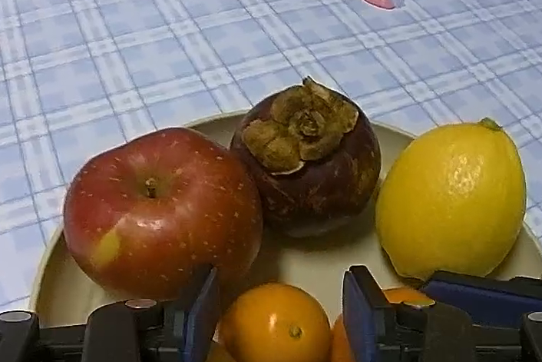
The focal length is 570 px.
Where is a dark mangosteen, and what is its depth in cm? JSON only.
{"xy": [308, 173], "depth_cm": 19.5}
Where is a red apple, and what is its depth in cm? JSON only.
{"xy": [162, 211], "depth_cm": 16.5}
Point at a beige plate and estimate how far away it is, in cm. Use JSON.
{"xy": [51, 277], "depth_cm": 18.0}
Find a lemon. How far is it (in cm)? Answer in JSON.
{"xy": [450, 211], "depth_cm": 18.4}
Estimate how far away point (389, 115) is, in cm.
29.0
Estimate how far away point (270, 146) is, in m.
0.19
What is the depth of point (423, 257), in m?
0.19
